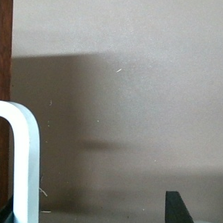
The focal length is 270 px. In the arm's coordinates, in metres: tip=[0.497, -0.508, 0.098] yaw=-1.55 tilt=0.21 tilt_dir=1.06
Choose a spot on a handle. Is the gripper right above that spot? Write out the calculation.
Handle: at (24, 167)
Going straight down, the gripper lands at: (125, 164)
Error right in the picture ≈ -0.020 m
Error up in the picture ≈ 0.033 m
Picture right, in the arm's axes = (cos(yaw), sin(yaw)) = (cos(-1.55), sin(-1.55)) = (0.021, -1.000)
Picture up, in the arm's axes = (-sin(yaw), cos(yaw)) = (1.000, 0.021)
Move = error right × picture right + error up × picture up = -0.020 × (0.021, -1.000) + 0.033 × (1.000, 0.021) = (0.033, 0.021) m
New position = tip + move = (0.497, -0.508) + (0.033, 0.021) = (0.530, -0.487) m
Distance to move = √(0.033² + 0.021²) = 0.039 m
Lined up (within 0.02 m)? 0.039 ≥ 0.02, so no
